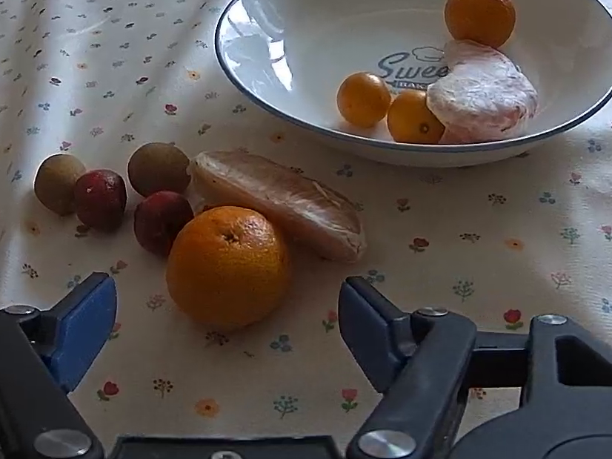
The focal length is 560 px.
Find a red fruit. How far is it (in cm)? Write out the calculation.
Location: (162, 212)
Edge pixels: (141, 245), (178, 193)
Size in pixels = sqrt((178 - 141)^2 + (245 - 193)^2) = 64 px
Physical size ≈ 2.6 cm
Distance from the camera = focal length * physical size / size in pixels = 560 * 2.6 / 64 = 22.8 cm
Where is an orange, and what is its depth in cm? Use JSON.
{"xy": [228, 272], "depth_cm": 17.3}
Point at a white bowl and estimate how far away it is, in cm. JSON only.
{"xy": [330, 15], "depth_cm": 32.2}
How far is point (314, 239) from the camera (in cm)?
18.2
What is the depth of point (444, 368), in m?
0.072
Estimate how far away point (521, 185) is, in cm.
21.0
